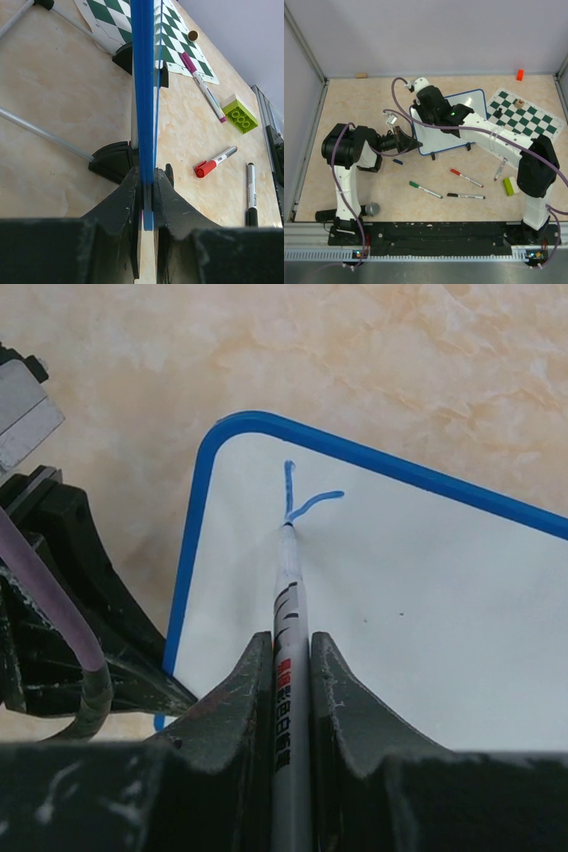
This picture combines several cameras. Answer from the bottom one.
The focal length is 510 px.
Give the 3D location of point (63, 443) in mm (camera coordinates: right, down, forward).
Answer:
(-139, -79, 329)

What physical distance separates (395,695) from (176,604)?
0.107 m

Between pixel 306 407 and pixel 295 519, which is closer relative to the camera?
pixel 295 519

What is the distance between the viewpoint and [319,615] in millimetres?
208

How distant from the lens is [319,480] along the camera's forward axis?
0.555 feet

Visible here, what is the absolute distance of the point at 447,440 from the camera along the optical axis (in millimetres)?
346

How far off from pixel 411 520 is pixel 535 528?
42 millimetres

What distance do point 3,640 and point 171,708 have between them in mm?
84

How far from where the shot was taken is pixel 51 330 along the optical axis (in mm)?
335

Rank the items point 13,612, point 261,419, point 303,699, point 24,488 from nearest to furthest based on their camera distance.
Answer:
point 303,699 → point 261,419 → point 13,612 → point 24,488

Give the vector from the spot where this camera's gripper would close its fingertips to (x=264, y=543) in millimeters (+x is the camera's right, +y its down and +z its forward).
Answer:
(-11, -30, 40)

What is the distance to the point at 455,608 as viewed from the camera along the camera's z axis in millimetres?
195

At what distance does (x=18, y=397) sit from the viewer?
16.3cm

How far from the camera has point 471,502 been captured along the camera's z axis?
6.53 inches

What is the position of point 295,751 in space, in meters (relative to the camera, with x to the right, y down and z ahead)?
(0.002, 0.033, 0.091)

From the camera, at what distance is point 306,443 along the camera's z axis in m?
0.162

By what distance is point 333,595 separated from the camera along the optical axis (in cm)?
20.1

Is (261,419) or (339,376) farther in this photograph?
(339,376)

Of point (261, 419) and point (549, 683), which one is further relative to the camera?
point (549, 683)

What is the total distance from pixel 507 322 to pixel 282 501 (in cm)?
28.7

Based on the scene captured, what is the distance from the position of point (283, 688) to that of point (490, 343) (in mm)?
344

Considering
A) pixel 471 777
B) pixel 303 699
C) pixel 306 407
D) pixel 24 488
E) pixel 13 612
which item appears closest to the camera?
pixel 471 777

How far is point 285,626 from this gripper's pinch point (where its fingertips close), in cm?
1.4

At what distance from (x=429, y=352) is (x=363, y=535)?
0.231 metres

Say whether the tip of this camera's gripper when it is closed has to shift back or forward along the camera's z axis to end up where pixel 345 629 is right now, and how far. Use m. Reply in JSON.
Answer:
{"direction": "forward", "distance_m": 0.063}

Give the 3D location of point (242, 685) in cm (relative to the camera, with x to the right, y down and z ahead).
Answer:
(-0.8, 2.3, 9.9)

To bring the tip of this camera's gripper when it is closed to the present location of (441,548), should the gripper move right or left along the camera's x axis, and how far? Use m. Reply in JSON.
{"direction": "right", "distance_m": 0.052}
